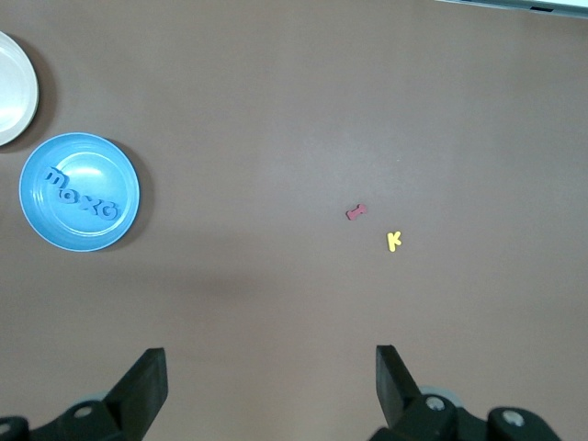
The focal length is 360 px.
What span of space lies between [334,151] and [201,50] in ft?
0.933

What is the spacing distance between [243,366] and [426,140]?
0.521 meters

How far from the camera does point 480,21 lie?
60.5 cm

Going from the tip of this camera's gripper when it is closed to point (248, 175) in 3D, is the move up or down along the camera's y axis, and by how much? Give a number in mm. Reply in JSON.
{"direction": "up", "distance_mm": 141}

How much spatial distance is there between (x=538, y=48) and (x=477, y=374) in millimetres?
593

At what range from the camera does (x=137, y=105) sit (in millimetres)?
606

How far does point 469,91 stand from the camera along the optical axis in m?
0.614

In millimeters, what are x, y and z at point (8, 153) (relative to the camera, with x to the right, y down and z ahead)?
(-496, -118, 608)

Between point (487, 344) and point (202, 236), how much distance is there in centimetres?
55.6

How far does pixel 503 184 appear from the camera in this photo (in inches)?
24.73

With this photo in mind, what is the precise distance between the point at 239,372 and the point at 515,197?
59.0 cm

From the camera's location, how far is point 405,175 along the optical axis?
624mm

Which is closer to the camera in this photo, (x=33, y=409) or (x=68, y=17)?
(x=68, y=17)

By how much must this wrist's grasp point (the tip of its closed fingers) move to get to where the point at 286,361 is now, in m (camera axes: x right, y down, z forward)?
(-0.007, 0.195, 0.483)

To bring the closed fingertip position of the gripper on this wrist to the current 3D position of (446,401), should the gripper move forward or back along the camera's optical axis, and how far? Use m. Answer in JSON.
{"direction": "back", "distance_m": 0.061}

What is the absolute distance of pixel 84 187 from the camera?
0.610 m

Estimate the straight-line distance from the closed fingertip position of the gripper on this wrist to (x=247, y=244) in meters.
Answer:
0.471

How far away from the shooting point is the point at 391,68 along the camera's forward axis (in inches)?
23.97

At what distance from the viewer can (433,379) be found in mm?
654

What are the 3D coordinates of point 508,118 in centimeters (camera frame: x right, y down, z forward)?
(37.3, -18.1, 61.9)

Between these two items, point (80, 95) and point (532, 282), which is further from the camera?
point (532, 282)

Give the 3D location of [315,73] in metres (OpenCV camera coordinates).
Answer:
(0.033, -0.253, 0.607)

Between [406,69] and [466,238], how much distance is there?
1.035 feet

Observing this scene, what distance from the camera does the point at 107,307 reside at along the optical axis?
0.633 m
